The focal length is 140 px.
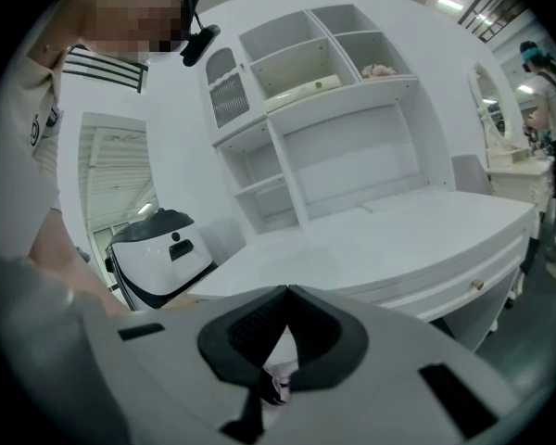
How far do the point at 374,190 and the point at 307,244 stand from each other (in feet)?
1.71

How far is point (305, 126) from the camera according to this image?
648 mm

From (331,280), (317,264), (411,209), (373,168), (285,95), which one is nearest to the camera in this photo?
(331,280)

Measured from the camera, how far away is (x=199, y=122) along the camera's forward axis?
82.3 centimetres

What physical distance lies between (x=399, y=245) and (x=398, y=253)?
3.5 cm

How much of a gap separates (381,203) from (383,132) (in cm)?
39.3

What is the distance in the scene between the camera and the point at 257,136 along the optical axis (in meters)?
0.61

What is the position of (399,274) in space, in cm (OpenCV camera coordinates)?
(18.9, 8.4, 16.7)

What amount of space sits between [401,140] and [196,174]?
1.34 meters

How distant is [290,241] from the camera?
1.684ft

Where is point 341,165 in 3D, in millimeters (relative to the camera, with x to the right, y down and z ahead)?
(332, -300, 662)

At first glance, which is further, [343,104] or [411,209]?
[343,104]

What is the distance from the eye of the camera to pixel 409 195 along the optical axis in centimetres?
51.5

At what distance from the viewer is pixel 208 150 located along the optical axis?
2.823ft

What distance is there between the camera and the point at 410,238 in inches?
9.28

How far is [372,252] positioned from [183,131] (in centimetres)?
139.2

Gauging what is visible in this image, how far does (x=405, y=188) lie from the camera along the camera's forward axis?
576mm

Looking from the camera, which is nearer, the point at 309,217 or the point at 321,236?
the point at 321,236

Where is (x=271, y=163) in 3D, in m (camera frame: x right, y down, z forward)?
(-0.037, -0.336, 0.762)

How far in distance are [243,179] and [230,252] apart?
583 mm

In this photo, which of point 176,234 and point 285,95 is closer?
point 285,95

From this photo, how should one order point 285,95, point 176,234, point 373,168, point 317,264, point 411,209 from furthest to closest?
point 176,234 → point 373,168 → point 285,95 → point 411,209 → point 317,264

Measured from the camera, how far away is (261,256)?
1.529ft
